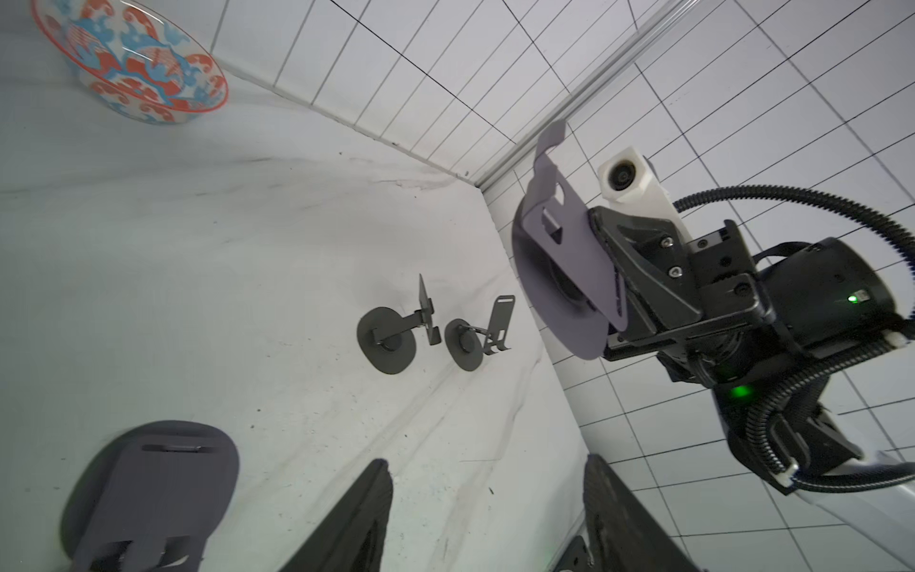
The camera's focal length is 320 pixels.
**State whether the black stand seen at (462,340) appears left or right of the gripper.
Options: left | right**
left

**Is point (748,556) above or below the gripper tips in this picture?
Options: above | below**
below

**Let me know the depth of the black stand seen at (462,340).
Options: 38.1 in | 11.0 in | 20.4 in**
20.4 in

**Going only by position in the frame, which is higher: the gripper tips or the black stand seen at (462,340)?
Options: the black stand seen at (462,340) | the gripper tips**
the black stand seen at (462,340)

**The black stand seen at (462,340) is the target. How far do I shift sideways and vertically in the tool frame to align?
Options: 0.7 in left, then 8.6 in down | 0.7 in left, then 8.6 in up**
0.7 in left, then 8.6 in down

